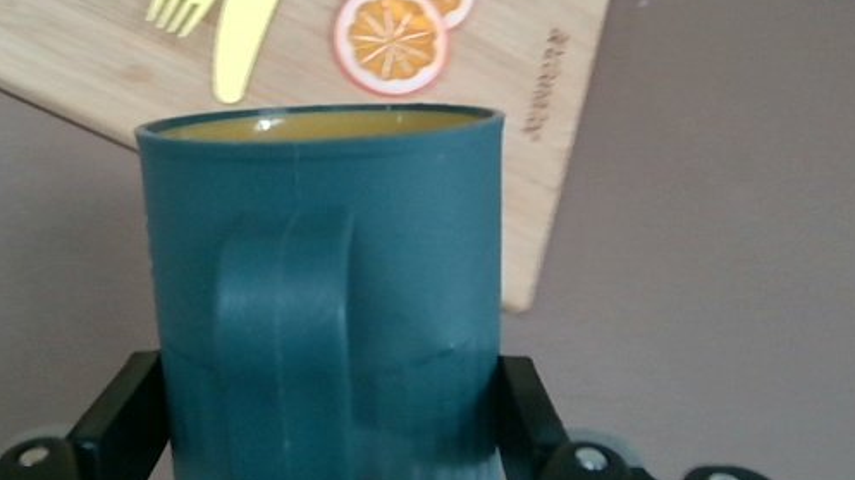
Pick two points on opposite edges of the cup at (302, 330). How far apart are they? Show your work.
True size ≈ 6.7 cm
Endpoints: (159, 330), (498, 330)
Size in pixels = 498 − 159 = 339 px
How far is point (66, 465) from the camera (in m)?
0.107
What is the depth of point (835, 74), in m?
0.455
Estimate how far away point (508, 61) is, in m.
0.355
